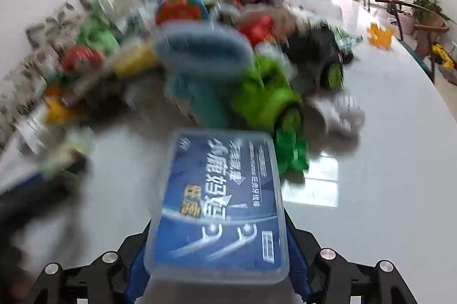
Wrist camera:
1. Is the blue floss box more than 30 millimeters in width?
Yes
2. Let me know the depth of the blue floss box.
89 millimeters
